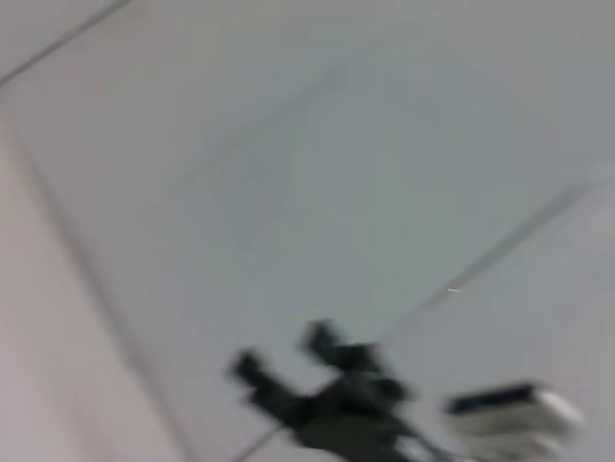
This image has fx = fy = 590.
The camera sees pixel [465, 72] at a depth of 34.8 inches.
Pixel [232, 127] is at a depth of 36.3 inches.
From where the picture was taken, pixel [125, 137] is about 37.4 inches away.
